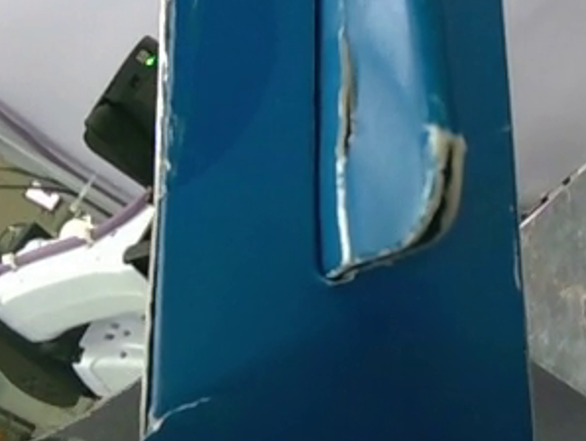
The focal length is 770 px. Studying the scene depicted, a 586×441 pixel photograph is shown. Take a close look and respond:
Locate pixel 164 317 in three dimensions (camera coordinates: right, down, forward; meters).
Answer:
(-0.011, 0.009, 0.070)

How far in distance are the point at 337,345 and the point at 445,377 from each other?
0.010 meters

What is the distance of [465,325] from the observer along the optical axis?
2.78 inches

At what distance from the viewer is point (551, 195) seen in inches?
28.70

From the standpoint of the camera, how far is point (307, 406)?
0.068 meters

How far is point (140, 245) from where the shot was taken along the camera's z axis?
467mm

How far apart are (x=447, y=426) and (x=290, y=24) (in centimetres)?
4.2

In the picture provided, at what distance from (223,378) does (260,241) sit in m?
0.013

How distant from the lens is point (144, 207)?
0.496 m

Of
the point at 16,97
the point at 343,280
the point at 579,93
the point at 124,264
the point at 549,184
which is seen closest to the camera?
the point at 343,280

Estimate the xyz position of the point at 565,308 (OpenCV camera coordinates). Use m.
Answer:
(0.214, 0.069, 0.590)

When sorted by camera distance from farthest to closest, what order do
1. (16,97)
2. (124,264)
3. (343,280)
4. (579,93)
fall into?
(16,97) > (579,93) > (124,264) > (343,280)

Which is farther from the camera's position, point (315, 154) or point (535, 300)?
point (535, 300)

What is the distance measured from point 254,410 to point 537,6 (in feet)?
2.226

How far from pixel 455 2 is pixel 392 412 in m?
0.041

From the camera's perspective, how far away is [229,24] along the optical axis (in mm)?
78

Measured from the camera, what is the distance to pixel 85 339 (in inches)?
23.80

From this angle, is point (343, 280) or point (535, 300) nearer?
point (343, 280)

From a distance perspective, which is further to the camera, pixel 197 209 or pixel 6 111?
pixel 6 111

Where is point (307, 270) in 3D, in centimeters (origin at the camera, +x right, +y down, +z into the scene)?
(0.1, 0.5, 7.1)

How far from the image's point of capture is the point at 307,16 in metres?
0.079

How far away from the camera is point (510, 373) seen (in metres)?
0.070
